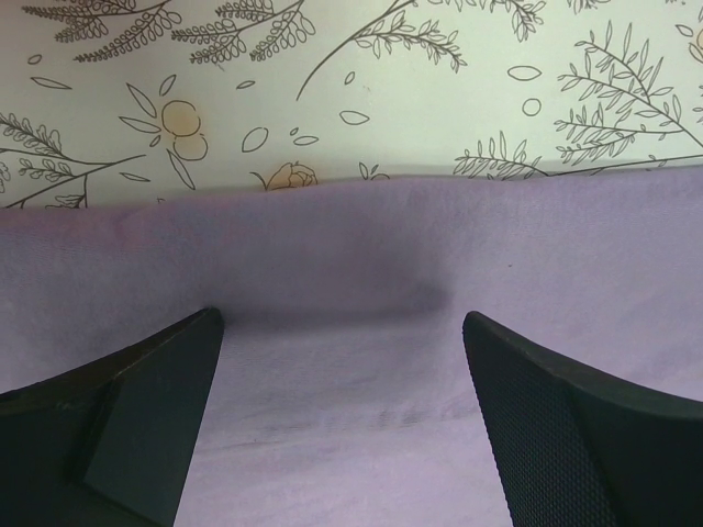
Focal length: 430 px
Of pixel x=283, y=190 and pixel x=554, y=230, the one in front from the camera's view is pixel x=283, y=190.
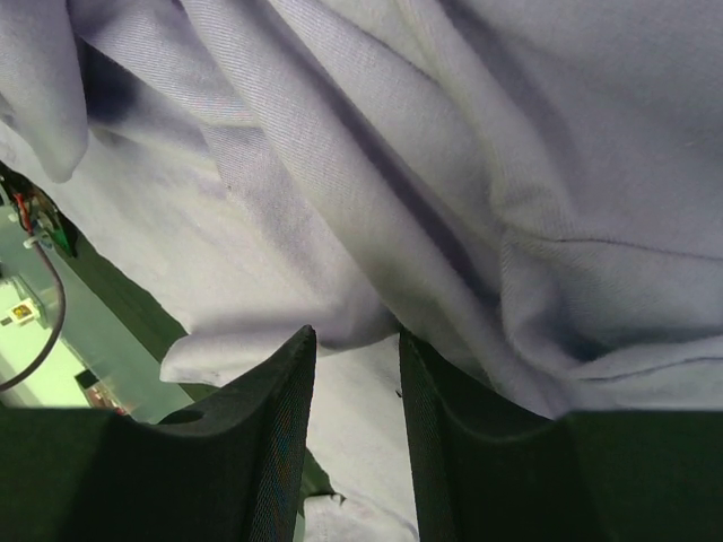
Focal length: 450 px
Of pixel x=502, y=244 and pixel x=571, y=75, the one in front from the camera's view is pixel x=571, y=75.
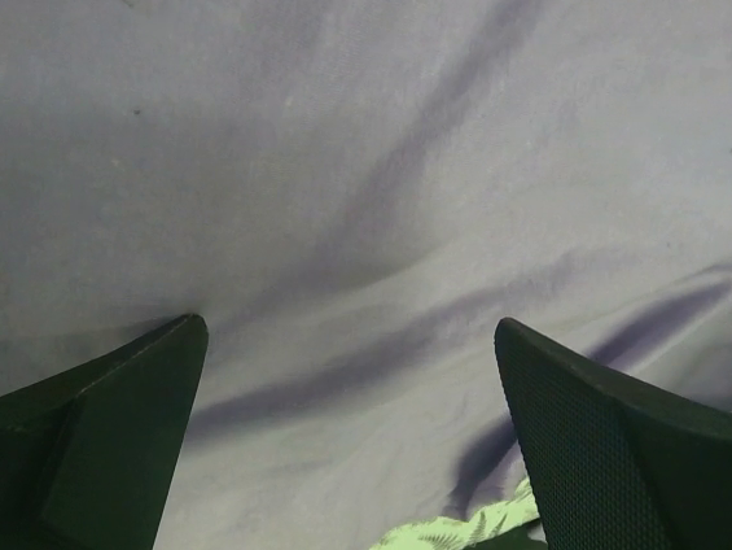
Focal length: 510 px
Of pixel x=508, y=391 and pixel x=303, y=389, the one in front from the camera's view is pixel x=508, y=391.
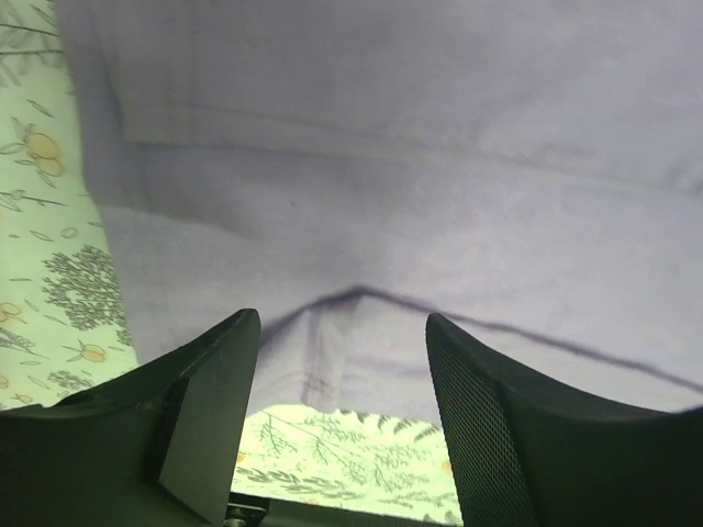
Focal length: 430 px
Of pixel x=423, y=226 and pixel x=264, y=345, the one in front from the camera's view is pixel x=423, y=226.
